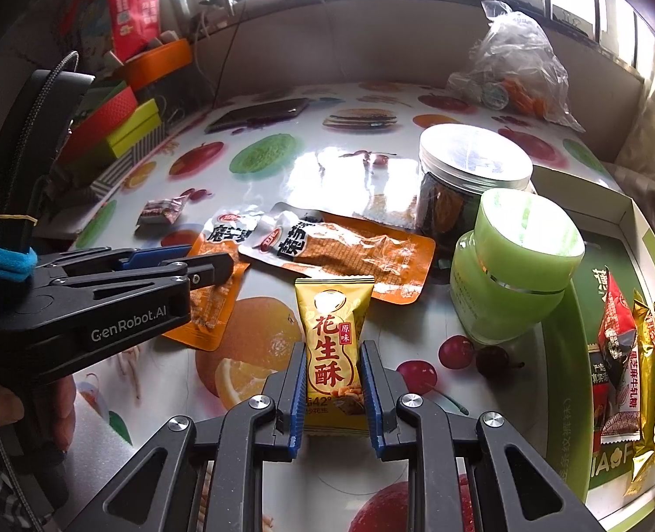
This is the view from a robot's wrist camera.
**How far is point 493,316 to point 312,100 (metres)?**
About 0.428 metres

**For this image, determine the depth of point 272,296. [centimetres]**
About 15.6 centimetres

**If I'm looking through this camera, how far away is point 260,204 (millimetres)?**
About 216 millimetres

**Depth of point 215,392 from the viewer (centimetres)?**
About 12.3 centimetres

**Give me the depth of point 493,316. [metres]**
About 0.097 metres

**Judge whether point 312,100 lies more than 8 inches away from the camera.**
Yes

